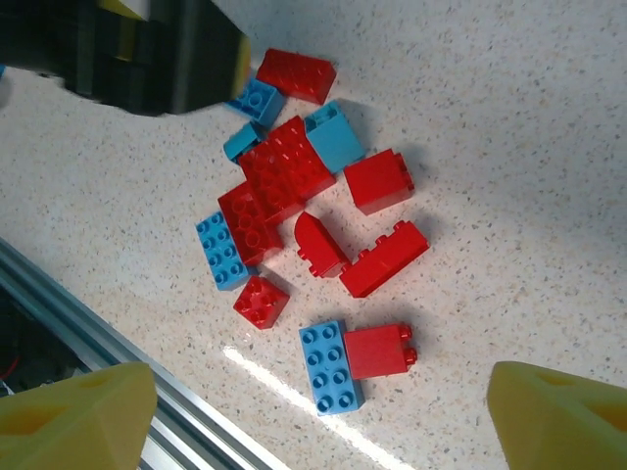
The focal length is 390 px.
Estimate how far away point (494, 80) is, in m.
0.285
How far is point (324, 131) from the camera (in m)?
0.286
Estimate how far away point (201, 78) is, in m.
0.198
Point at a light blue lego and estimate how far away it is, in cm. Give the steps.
Position in the image: (331, 137)
Opposite edges: (315, 148), (350, 127)
Size in pixels = sqrt((350 - 315)^2 + (148 - 127)^2) = 41 px
Real size: about 3.1 cm
Depth = focal length * real size / size in pixels = 390 * 3.1 / 41 = 29.5 cm
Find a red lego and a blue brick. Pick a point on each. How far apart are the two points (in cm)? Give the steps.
Red lego: pixel (395, 250), depth: about 26.1 cm
Blue brick: pixel (338, 394), depth: about 27.2 cm
Gap in the image plane: about 11.0 cm
Depth gap = 27.2 - 26.1 = 1.1 cm
Straight-line distance = sqrt(gap in the image plane^2 + depth gap^2) = sqrt(11.0^2 + 1.1^2) = 11.1 cm
